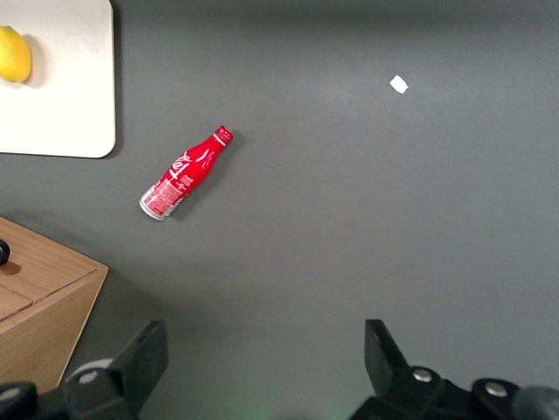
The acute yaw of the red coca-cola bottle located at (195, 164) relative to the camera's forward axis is 41°.
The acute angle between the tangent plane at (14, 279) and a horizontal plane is 89°.
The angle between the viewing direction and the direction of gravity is 8°.
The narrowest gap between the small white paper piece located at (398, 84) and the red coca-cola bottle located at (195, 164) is 278 mm.
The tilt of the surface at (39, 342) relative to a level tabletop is 90°.
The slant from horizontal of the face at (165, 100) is 0°.
